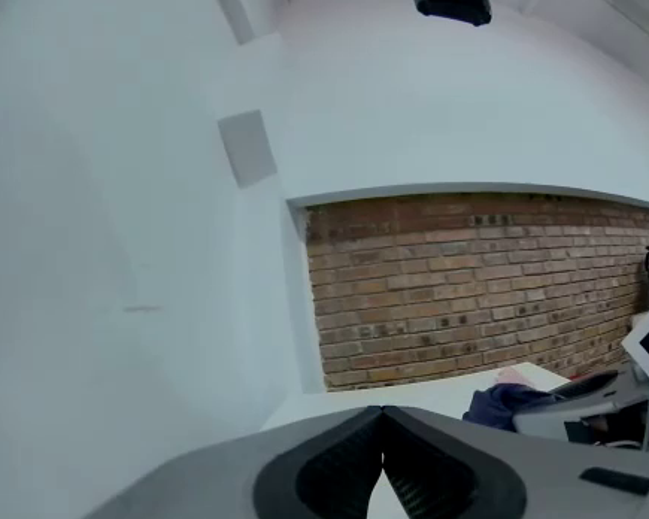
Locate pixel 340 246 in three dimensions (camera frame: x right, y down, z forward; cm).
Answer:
(6.4, -5.2, 91.4)

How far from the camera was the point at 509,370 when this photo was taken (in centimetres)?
39.9

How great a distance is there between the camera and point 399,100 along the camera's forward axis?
80.6 centimetres

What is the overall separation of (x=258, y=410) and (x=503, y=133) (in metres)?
1.383

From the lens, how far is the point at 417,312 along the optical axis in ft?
2.637

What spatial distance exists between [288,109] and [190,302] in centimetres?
80.8

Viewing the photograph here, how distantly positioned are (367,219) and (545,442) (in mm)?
909

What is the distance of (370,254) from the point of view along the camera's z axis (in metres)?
0.884

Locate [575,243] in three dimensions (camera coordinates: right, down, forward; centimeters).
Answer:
(119.8, -14.2, 68.8)

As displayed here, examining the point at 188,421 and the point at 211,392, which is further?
the point at 211,392

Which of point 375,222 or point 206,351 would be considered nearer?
point 206,351

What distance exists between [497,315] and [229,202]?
1.090 m

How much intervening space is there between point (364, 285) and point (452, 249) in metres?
0.394

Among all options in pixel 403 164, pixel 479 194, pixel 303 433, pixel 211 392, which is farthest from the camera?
pixel 479 194

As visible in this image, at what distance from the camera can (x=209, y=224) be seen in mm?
622

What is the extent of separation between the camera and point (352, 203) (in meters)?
0.937

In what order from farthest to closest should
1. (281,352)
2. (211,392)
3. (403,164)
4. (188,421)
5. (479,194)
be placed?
(479,194)
(403,164)
(281,352)
(211,392)
(188,421)

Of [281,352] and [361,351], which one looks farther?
[361,351]

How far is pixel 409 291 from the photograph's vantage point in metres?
0.825

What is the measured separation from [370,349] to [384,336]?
7.6 cm

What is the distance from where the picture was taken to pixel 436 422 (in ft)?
0.224

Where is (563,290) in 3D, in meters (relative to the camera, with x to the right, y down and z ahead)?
(1.085, 0.096, 0.667)

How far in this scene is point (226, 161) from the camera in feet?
2.413
